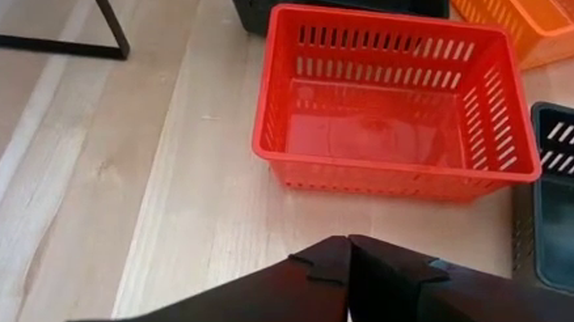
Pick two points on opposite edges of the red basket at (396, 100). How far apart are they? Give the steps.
True size ≈ 15.2 cm
Opposite edges: (259, 93), (527, 116)
Size in the image = sqrt((527 - 259)^2 + (116 - 93)^2) = 269 px
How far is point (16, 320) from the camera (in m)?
0.226
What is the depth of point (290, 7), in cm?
26.1
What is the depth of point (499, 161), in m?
0.256
